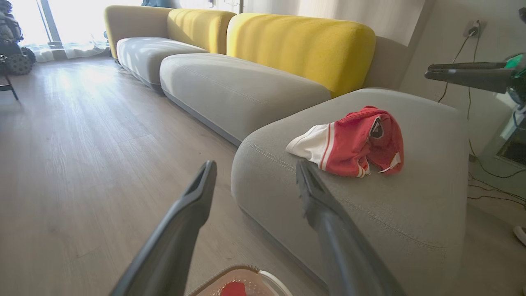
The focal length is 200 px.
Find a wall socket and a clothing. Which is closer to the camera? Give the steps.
Wall socket: pixel (471, 24), depth ≈ 101.0 cm
Clothing: pixel (358, 140), depth ≈ 43.1 cm
Compare the depths: 43.1 < 101.0
Closer to the camera: clothing
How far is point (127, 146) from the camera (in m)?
1.052
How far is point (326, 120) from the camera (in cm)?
65.3
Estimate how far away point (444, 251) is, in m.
0.330
